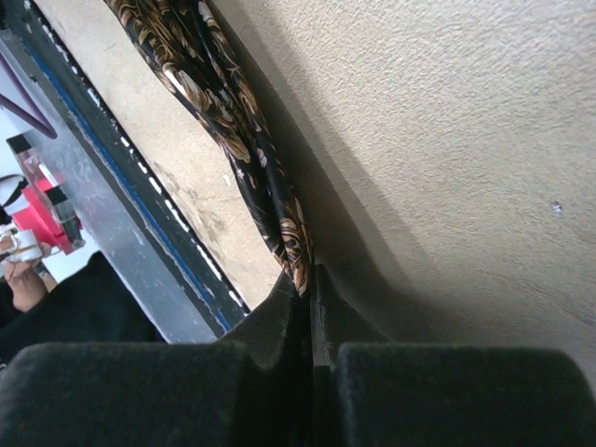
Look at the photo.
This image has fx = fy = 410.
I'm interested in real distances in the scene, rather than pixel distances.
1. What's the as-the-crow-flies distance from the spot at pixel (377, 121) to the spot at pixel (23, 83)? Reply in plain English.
As the crow flies, the spot at pixel (377, 121) to the spot at pixel (23, 83) is 44.2 cm.
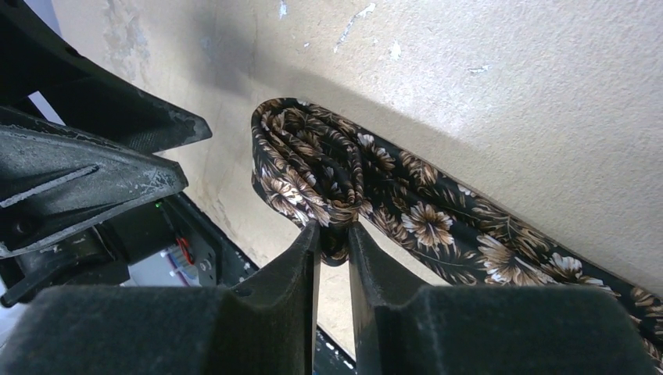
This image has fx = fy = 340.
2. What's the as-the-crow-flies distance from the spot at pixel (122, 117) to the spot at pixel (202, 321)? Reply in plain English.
As the crow flies, the spot at pixel (122, 117) to the spot at pixel (202, 321) is 20.1 cm.
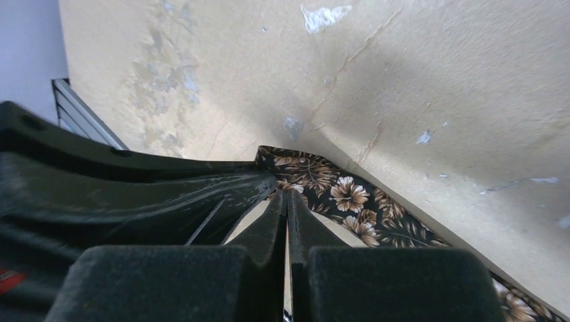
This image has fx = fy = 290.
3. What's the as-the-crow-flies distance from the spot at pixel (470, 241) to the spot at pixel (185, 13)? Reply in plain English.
As the crow flies, the spot at pixel (470, 241) to the spot at pixel (185, 13) is 24.7 cm.
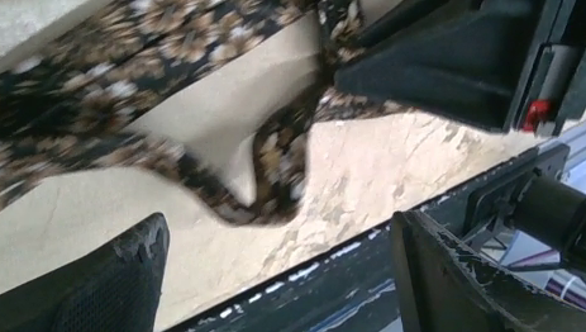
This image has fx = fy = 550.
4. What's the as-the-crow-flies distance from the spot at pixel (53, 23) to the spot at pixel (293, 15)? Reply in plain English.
As the crow flies, the spot at pixel (53, 23) to the spot at pixel (293, 15) is 10.2 cm.
